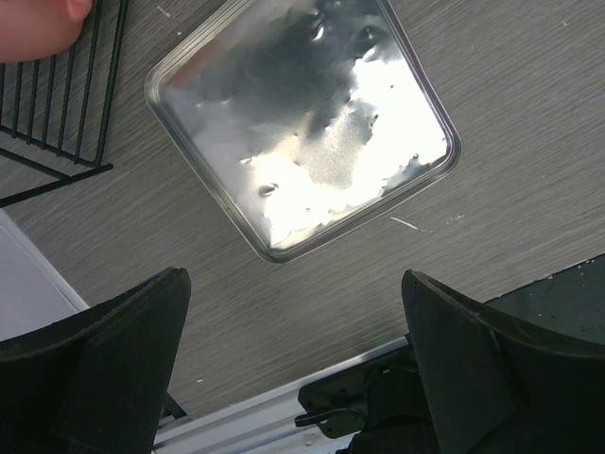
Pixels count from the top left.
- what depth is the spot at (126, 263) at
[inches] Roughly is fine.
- 14 in
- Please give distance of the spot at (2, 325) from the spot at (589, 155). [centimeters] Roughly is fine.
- 55 cm
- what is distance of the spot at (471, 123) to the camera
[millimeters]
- 270 mm
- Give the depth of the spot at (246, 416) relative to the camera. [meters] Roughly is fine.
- 0.41 m
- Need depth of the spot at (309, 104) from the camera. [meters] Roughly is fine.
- 0.28 m
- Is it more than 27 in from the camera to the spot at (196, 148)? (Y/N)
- N
